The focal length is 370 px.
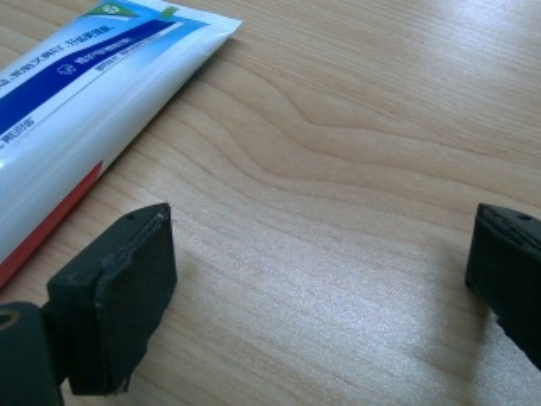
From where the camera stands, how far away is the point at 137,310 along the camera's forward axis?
7.2cm

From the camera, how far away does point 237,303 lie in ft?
0.332

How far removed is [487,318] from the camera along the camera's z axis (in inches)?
3.76

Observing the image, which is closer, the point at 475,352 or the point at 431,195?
the point at 475,352

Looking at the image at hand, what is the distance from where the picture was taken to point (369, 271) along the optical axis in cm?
10.3

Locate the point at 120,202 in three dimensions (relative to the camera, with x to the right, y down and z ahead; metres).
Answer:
(-0.047, 0.000, 0.118)

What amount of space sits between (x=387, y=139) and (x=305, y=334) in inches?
2.76

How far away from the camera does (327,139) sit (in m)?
0.125

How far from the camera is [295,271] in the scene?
104 millimetres

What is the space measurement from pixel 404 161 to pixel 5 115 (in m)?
0.116

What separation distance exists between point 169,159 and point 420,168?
0.083 meters

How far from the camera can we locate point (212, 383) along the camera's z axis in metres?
0.092

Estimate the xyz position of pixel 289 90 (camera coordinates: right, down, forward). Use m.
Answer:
(0.007, -0.042, 0.137)

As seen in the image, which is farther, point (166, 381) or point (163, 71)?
point (163, 71)

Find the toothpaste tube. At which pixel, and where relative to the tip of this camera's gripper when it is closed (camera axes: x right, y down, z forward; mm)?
[39, 119], offset (-76, -29, -11)

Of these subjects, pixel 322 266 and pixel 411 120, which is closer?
pixel 322 266

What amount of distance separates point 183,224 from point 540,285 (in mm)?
90

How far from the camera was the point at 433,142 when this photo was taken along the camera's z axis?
12.3 cm
